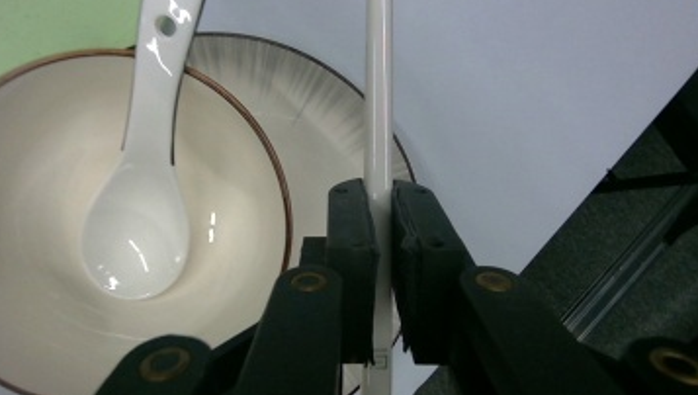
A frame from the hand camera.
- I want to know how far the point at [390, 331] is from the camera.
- Approximately 0.097 metres
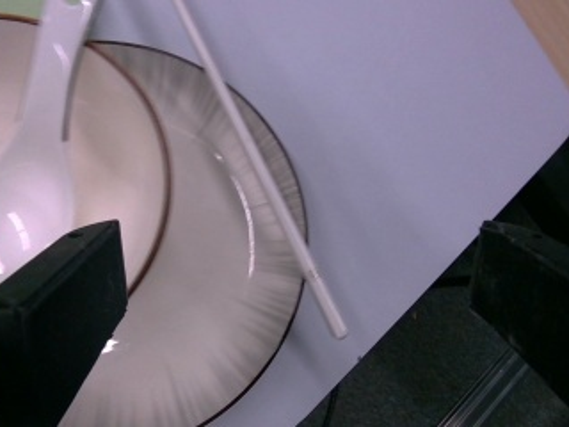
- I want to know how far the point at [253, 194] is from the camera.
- Approximately 0.203 metres
